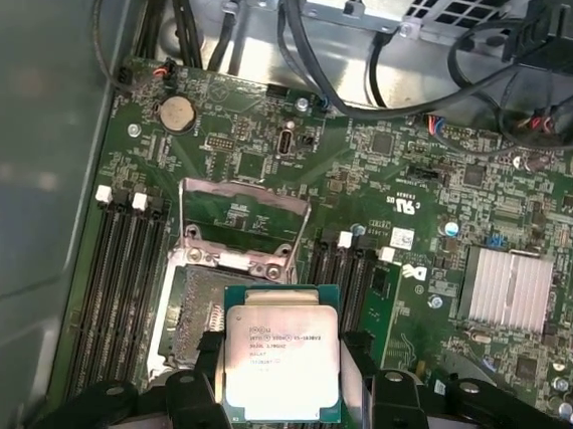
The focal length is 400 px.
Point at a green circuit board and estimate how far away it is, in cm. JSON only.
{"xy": [380, 178], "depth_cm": 23.8}
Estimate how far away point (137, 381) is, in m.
0.23
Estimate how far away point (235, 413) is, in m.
0.15
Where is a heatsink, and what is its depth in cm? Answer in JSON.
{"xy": [506, 292], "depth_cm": 22.5}
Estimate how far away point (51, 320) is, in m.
0.22
